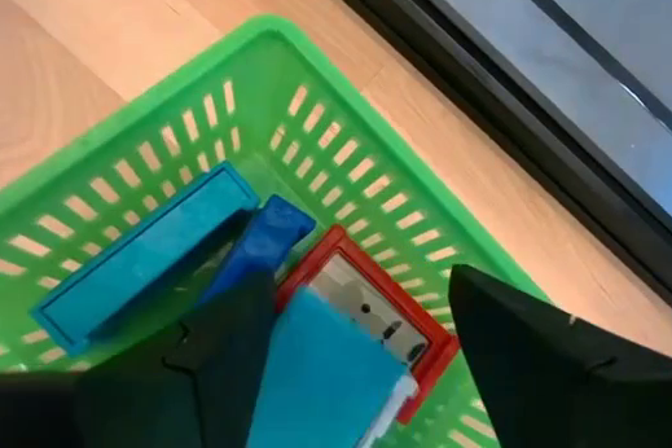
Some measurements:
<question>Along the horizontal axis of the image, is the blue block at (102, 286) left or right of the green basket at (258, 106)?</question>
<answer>left</answer>
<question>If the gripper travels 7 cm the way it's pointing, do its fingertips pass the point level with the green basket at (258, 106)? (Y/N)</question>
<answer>Y</answer>
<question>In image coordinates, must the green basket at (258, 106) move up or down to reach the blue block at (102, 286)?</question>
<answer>down</answer>
